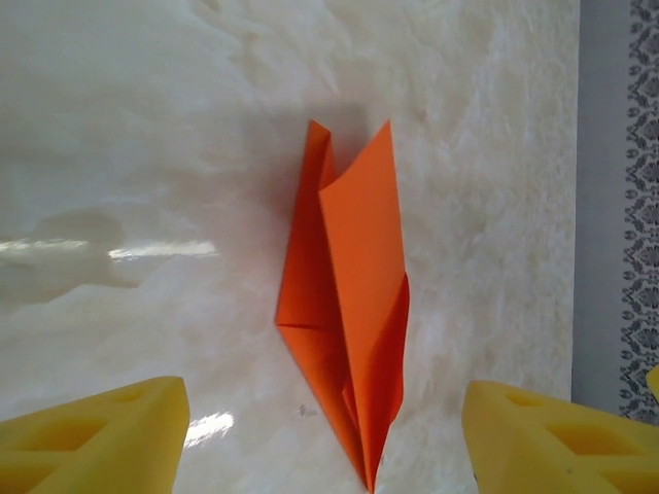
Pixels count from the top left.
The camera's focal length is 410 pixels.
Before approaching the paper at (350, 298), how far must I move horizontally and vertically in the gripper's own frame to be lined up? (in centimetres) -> Shift 1.0 cm right and 2.0 cm down.
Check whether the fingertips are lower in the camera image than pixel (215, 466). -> No.
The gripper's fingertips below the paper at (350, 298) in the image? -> Yes.
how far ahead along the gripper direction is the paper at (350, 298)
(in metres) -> Looks like 0.073 m.
